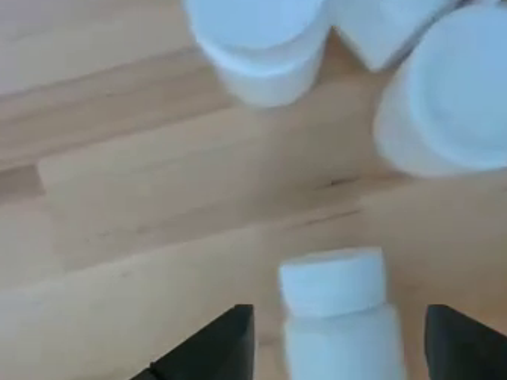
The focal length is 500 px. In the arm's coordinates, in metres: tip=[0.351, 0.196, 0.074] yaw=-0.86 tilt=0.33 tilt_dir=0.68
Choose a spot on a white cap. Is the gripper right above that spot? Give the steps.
White cap: at (332, 280)
Going straight down, the gripper lands at: (334, 304)
Error right in the picture ≈ -0.001 m
Error up in the picture ≈ 0.007 m
Picture right, in the arm's axes = (cos(yaw), sin(yaw)) = (cos(-0.86), sin(-0.86)) = (0.652, -0.758)
Picture up, in the arm's axes = (-sin(yaw), cos(yaw)) = (0.758, 0.652)
Move = error right × picture right + error up × picture up = -0.001 × (0.652, -0.758) + 0.007 × (0.758, 0.652) = (0.005, 0.005) m
Goal = tip + move = (0.351, 0.196) + (0.005, 0.005) = (0.356, 0.201) m
Distance to move = √(0.005² + 0.005²) = 0.007 m
Lined up (within 0.02 m)? 0.007 < 0.02, so yes
